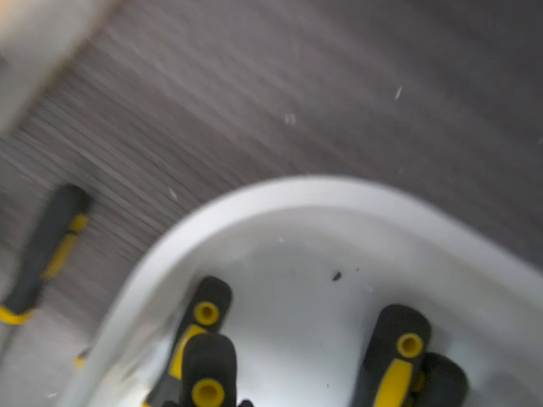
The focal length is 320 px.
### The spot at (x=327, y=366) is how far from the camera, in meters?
0.128 m.

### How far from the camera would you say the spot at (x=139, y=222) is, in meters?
0.129 m.

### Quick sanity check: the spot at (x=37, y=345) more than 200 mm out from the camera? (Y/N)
N.

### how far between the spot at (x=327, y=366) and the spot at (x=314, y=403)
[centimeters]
1.5 cm.

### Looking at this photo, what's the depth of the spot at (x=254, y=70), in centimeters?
13.5 cm.

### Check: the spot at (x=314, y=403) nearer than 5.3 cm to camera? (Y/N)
N.

